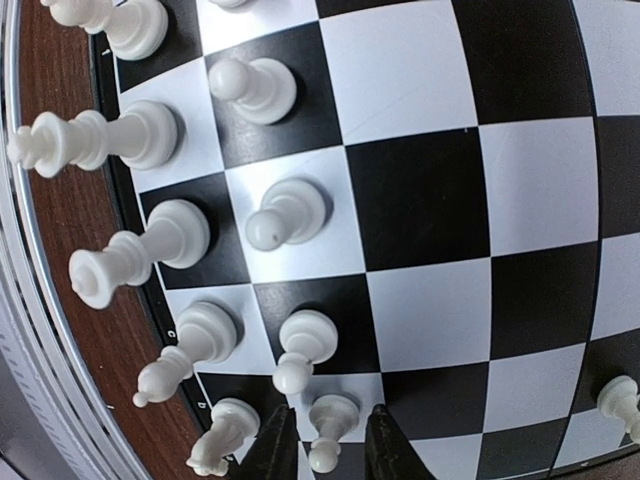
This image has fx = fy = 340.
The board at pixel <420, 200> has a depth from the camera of 7.6 centimeters.
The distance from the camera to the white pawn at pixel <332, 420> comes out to 9.2 centimeters.
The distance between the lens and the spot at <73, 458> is 19.7 centimeters.
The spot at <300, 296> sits 9.0 centimeters from the camera.
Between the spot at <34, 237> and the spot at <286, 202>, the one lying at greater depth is the spot at <34, 237>.
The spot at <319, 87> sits 7.4 centimeters from the camera.
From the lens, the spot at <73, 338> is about 14.6 centimeters away.
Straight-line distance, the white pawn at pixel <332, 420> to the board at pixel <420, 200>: 6.8 centimeters.
